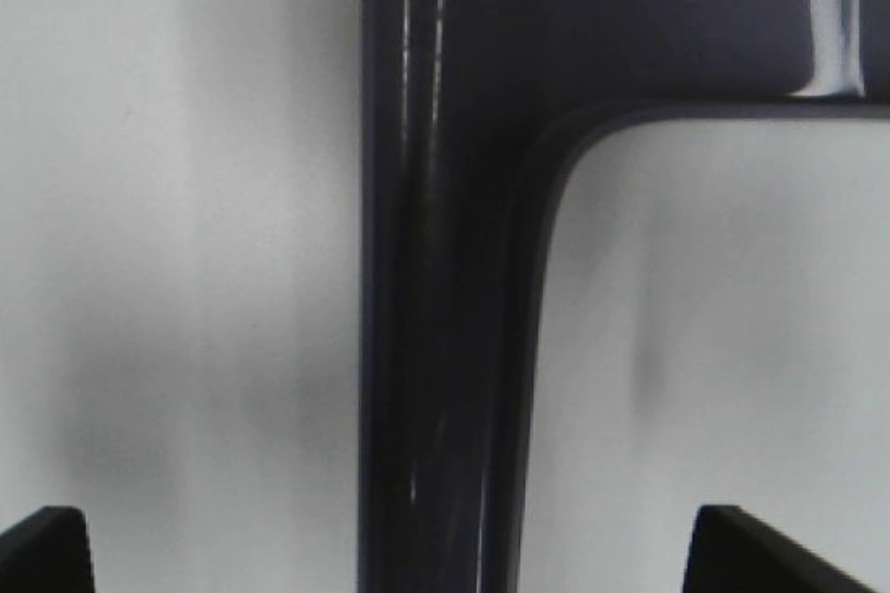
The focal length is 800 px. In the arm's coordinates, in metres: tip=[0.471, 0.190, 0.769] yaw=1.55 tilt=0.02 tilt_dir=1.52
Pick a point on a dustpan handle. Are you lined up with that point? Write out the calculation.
Dustpan handle: at (433, 407)
Spot straight below the gripper: (383, 438)
Offset right in the picture ≈ 0.010 m
Offset up in the picture ≈ 0.007 m
Picture right, in the arm's axes = (cos(yaw), sin(yaw)) = (cos(1.55), sin(1.55)) = (0.021, 1.000)
Picture up, in the arm's axes = (-sin(yaw), cos(yaw)) = (-1.000, 0.021)
Move = offset right × picture right + offset up × picture up = 0.010 × (0.021, 1.000) + 0.007 × (-1.000, 0.021) = (-0.007, 0.010) m
New position = tip + move = (0.471, 0.190) + (-0.007, 0.010) = (0.464, 0.200) m
Distance to move = √((-0.007)² + 0.010²) = 0.012 m
Lined up (within 0.02 m)? 0.012 < 0.02, so yes
